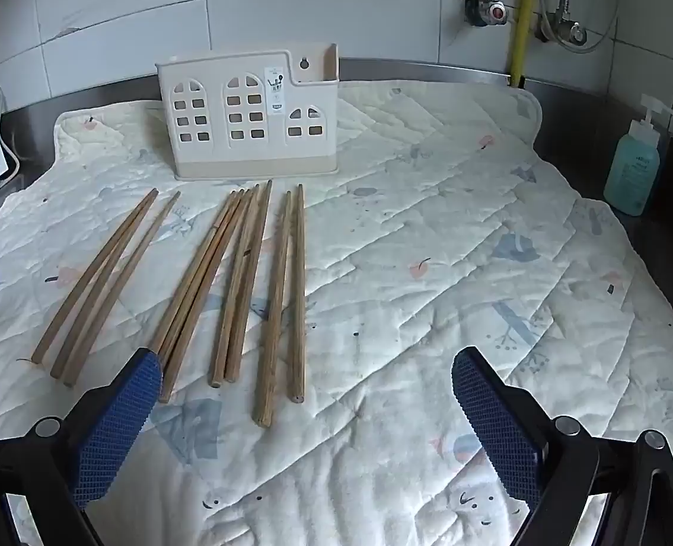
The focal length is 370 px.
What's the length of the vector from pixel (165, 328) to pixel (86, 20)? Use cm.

Close to 54.4 centimetres.

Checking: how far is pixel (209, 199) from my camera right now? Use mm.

The depth is 350 millimetres.

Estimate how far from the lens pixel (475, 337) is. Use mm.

Somewhere near 219 millimetres.

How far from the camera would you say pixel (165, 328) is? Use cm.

The camera is 21.8 centimetres from pixel (165, 328).

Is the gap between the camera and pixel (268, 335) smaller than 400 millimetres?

Yes.

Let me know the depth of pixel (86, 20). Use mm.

Close to 373 millimetres.

